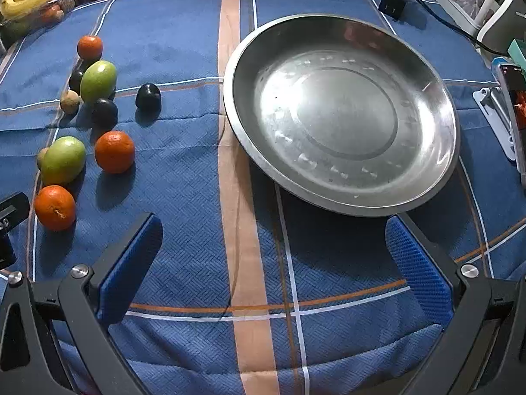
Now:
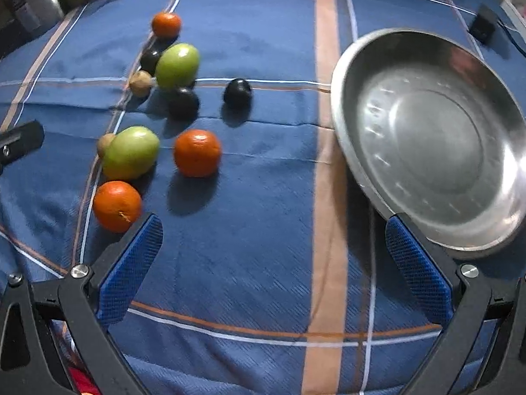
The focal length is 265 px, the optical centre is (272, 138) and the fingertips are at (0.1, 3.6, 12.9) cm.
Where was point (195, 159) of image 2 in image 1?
[111, 156]
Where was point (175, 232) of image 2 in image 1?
[104, 224]
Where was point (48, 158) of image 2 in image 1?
[0, 179]
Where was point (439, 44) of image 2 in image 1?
[337, 24]
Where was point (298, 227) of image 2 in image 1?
[206, 206]
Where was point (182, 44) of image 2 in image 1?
[100, 61]
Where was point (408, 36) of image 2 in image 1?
[303, 21]
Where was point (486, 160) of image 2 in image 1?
[401, 123]
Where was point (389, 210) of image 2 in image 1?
[288, 180]
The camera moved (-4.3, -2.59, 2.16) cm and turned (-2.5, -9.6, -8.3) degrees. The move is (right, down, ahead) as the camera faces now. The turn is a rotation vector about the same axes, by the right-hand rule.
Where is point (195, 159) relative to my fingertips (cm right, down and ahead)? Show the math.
Match in image 1: (111, 156)
Lens distortion: noticeable, but triangulation still works here
With the camera's turn undone = (111, 156) rotated by (2.5, 9.6, 8.3) degrees = (167, 125)
Parallax in y = 125 - 159 = -34 px
Pixels from centre = 125 - 138 = -13 px
Depth = (focal length * move down - pixels from centre * move ahead) / parallax = (265 * (-2.59) - (-13) * 2.16) / (-34) = (-686.35 - (-28.08)) / (-34) = -658.27 / (-34) = 19.4 cm
Right of the camera: about -5.8 cm
Down from the camera: about 1.6 cm
Offset = (right, down, depth) - fingertips = (-5.8, 1.6, 19.4) - (0.1, 3.6, 12.9) = (-5.9, -2.0, 6.5) cm
Between the fingers? no
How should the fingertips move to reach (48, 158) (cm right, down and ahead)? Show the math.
Match in image 1: (0, 179)
Lens distortion: too large to triangulate
Depth: about 21.2 cm
Right of the camera: about -24.5 cm
Down from the camera: about 2.1 cm
Offset = (right, down, depth) - fingertips = (-24.5, 2.1, 21.2) - (0.1, 3.6, 12.9) = (-24.6, -1.5, 8.3) cm
Between the fingers? no
